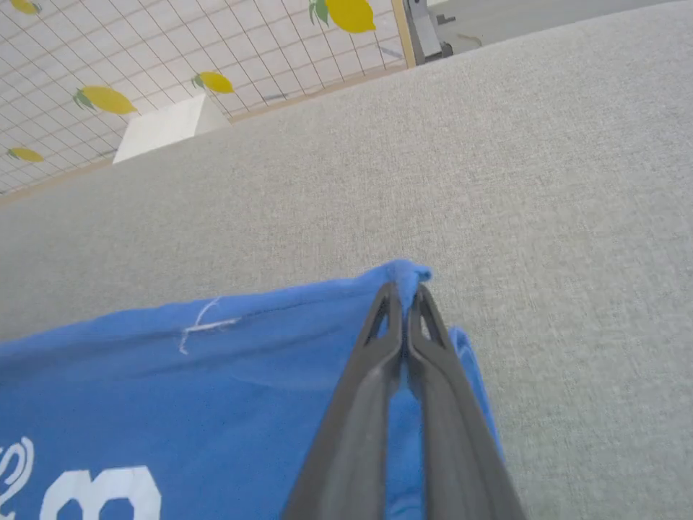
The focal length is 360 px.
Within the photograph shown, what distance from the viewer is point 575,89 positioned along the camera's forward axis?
22.5 centimetres

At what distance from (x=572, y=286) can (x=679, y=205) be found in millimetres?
76

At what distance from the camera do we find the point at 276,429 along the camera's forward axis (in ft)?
0.58

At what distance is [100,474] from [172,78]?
83.5 cm

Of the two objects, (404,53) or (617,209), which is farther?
(404,53)

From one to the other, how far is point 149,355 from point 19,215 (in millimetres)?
318

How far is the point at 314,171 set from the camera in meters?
0.27

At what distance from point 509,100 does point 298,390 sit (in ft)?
0.77

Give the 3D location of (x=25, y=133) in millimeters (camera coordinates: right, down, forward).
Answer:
(-789, -313, 947)

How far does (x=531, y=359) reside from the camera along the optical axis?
15.7cm

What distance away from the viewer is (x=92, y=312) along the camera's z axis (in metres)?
0.28

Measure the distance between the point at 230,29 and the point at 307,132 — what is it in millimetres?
575

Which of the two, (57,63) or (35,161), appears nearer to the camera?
(57,63)

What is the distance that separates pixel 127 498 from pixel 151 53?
841 mm

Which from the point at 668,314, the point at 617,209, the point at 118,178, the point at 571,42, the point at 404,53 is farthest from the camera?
the point at 404,53

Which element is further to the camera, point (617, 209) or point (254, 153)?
point (254, 153)

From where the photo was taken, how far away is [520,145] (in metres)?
0.22

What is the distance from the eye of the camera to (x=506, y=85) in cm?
25.1

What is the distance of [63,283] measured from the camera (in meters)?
0.31

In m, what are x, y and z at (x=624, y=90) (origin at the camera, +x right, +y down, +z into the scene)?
(0.184, -0.113, 0.212)

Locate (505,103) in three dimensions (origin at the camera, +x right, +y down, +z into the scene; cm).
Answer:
(11.3, -11.1, 24.1)

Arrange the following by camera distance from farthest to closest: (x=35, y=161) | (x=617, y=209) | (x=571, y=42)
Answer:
(x=35, y=161)
(x=571, y=42)
(x=617, y=209)

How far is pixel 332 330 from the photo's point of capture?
0.18 m
